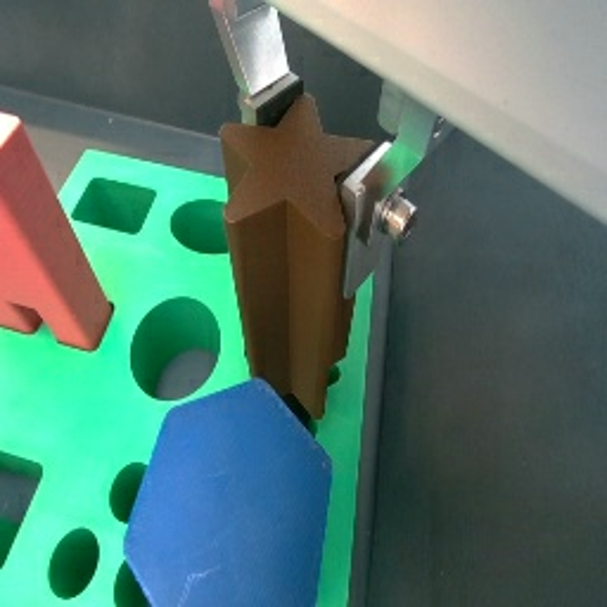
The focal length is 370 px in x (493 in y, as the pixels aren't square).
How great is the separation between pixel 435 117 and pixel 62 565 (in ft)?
0.705

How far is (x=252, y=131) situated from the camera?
0.411ft

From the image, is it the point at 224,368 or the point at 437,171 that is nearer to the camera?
the point at 224,368

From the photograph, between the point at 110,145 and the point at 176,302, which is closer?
the point at 176,302

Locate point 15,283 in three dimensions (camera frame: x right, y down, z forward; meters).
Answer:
(-0.140, -0.007, 0.182)

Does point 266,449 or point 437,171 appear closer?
point 266,449

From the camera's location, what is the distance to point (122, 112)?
1.268 ft

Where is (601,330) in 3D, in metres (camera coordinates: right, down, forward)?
(0.144, 0.010, 0.174)

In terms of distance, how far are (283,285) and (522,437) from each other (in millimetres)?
136

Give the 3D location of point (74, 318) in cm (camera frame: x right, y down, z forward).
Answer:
(-11.9, 0.6, 19.7)

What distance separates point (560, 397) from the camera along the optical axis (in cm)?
17.5

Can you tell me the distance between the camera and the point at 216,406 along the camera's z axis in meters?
0.096

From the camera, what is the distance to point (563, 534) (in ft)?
0.501

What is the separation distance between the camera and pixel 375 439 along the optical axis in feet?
0.813

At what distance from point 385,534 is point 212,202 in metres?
0.202

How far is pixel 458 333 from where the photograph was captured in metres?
0.232

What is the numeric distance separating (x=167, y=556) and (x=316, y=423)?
130 millimetres

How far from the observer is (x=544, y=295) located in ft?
0.659

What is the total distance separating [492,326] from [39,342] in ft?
0.875

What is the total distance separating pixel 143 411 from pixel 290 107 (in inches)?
5.65

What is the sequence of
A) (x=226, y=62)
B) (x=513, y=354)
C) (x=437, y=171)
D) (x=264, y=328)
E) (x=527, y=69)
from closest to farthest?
(x=527, y=69), (x=264, y=328), (x=513, y=354), (x=437, y=171), (x=226, y=62)

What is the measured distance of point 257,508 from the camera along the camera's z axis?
86mm

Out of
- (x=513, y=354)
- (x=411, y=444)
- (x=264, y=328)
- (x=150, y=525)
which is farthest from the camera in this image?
(x=411, y=444)
